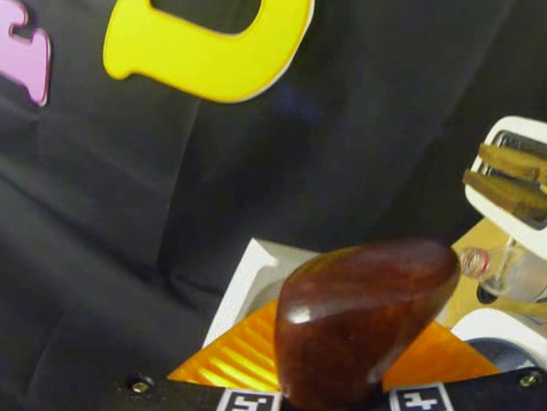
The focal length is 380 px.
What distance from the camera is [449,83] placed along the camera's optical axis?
1.555ft

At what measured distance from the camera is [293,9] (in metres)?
0.45

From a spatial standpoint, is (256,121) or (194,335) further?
(194,335)

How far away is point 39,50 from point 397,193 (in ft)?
2.52

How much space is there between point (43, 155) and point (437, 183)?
79.8 cm

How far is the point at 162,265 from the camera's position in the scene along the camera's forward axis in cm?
77.5

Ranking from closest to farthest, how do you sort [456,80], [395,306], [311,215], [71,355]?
[395,306] → [456,80] → [311,215] → [71,355]

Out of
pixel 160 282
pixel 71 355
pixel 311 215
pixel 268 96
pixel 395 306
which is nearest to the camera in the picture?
pixel 395 306

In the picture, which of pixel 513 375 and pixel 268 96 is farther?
pixel 268 96

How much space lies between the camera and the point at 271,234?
70.6 cm

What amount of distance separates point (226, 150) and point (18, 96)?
504mm

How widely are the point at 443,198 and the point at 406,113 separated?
20.0cm

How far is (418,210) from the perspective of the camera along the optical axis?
2.084 feet

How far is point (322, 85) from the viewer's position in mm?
520

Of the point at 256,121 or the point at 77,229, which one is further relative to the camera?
the point at 77,229

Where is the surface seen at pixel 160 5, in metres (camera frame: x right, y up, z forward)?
(-0.192, 0.339, 0.482)

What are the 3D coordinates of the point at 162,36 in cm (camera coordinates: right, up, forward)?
(-18.6, 29.0, 51.1)

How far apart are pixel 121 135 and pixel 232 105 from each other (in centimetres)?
23.8

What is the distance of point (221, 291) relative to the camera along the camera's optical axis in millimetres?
791

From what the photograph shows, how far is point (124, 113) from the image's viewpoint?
0.62 metres

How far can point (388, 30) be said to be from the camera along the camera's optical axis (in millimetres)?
442

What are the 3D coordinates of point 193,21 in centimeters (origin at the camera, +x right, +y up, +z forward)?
(-13.2, 30.6, 48.9)

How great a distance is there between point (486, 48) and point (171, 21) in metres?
0.48
